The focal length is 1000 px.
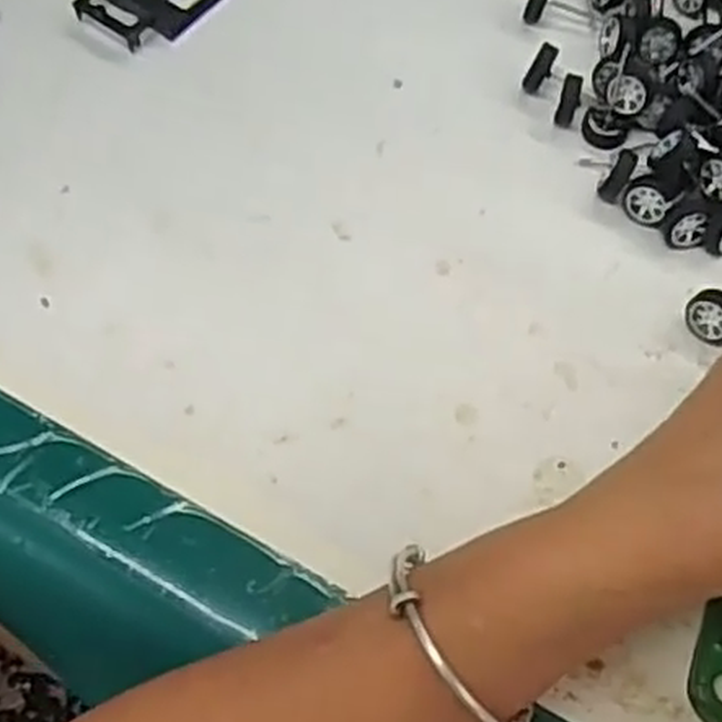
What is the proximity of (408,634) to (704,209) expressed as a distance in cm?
21.5

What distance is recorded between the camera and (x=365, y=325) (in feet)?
1.255

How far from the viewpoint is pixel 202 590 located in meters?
0.336

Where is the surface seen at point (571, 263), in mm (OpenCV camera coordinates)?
(83, -38, 394)

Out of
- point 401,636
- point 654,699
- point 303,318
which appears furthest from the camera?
point 303,318

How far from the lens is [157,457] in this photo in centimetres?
35.3

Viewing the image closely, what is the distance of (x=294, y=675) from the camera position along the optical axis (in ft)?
0.878

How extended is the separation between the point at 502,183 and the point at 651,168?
2.33 inches

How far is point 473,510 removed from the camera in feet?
1.137

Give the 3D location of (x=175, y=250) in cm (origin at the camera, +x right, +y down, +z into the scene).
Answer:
(-7.3, -4.3, 39.9)

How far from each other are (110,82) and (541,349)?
215mm

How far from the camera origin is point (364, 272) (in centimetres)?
39.3

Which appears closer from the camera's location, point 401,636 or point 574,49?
point 401,636

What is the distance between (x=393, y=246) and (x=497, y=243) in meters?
0.042

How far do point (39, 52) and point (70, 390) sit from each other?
0.160m

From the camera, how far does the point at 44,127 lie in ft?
1.383

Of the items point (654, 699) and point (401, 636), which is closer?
point (401, 636)

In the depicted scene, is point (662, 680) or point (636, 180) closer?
point (662, 680)

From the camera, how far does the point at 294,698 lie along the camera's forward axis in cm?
26.4

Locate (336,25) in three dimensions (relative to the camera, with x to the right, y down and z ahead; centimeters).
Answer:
(-1.0, -14.8, 45.4)

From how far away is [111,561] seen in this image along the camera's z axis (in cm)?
34.0

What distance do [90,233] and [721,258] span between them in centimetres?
24.9

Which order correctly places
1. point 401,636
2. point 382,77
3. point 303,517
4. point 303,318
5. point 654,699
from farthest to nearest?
point 382,77 > point 303,318 > point 303,517 > point 654,699 > point 401,636
